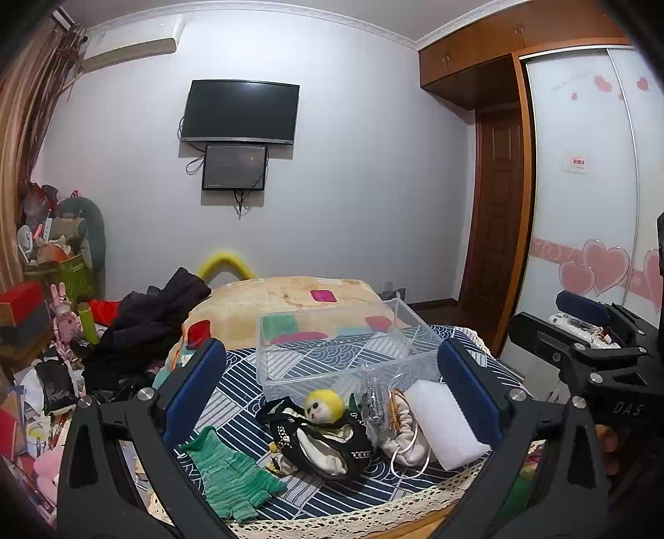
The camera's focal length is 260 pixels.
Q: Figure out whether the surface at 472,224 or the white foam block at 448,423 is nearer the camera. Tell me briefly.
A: The white foam block at 448,423, it seems.
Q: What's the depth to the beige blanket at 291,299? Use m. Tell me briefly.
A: 0.88m.
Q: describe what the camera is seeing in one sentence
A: A cluttered bedroom seen past black gripper arms with blue pads, with a clear plastic bin, a green cloth, a white block and other items on a blue patterned cloth, and a screen on the wall behind.
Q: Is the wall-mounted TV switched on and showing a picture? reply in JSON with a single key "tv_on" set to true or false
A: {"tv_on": false}
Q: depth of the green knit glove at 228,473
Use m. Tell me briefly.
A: 0.18m.
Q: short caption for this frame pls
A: Gripper view of a cluttered bedroom
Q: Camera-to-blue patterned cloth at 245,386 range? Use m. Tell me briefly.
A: 0.34m from the camera.
